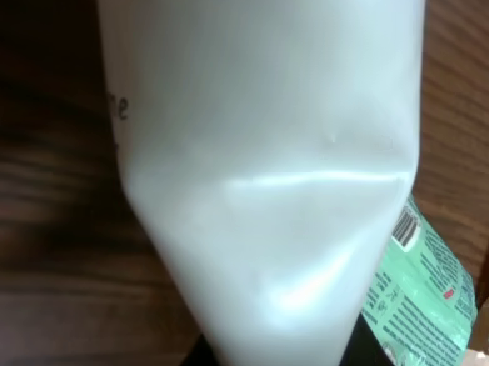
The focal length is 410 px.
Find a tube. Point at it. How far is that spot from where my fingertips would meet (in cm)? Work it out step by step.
Where the fingertips would meet: pixel (288, 304), depth ~ 9.5 cm
Tube: pixel (255, 120), depth ~ 6.1 cm
Forward = object depth - fingertip depth = 6.1 - 9.5 = -3.4 cm
Right of the fingertips ~ -0.5 cm
Down from the fingertips ~ -4.0 cm
Distance = sqrt(forward**2 + right**2 + down**2) = sqrt((-3.4)**2 + (-0.5)**2 + (-4.0)**2) = 5.3 cm
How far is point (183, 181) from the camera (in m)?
0.060
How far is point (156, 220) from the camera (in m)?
0.060
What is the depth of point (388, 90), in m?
0.070
